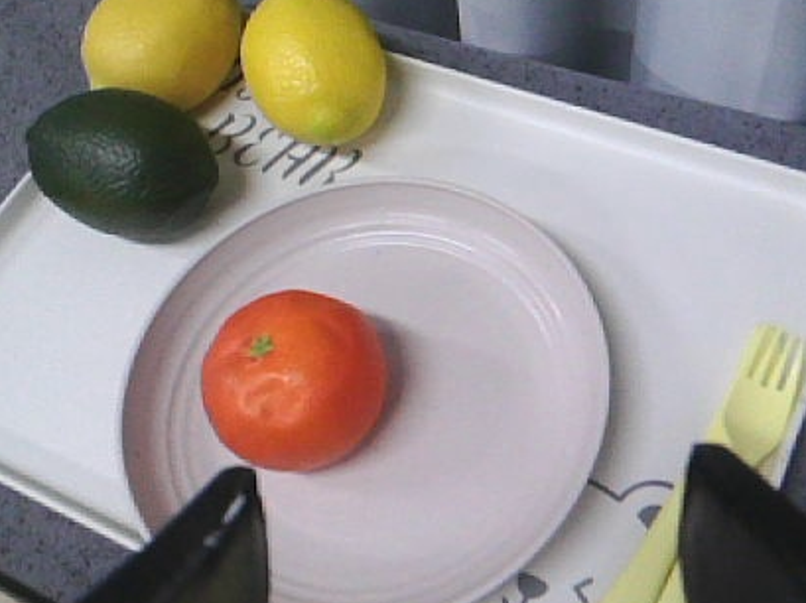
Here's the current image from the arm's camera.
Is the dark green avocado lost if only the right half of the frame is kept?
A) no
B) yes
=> B
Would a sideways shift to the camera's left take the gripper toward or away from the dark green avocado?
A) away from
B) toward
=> B
